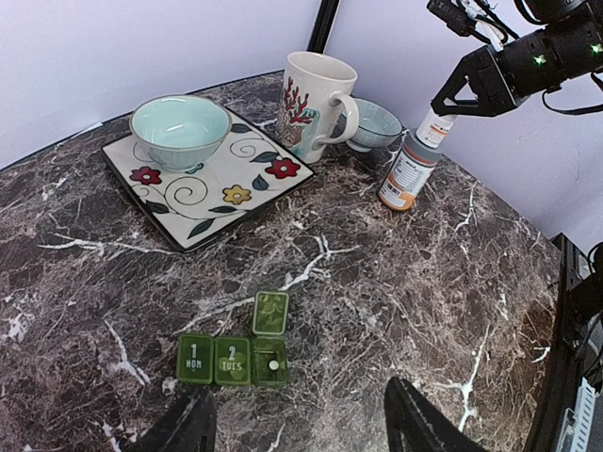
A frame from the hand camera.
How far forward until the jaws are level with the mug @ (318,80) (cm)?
32 cm
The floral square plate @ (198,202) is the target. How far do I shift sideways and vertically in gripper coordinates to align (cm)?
11 cm to the left; 3 cm down
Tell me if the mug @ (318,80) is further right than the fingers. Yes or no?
yes
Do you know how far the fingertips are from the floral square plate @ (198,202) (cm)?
29 cm
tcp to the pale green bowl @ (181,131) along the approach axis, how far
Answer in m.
0.33 m
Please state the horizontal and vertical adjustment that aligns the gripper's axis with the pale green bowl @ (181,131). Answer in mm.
145 mm to the left; 44 mm up
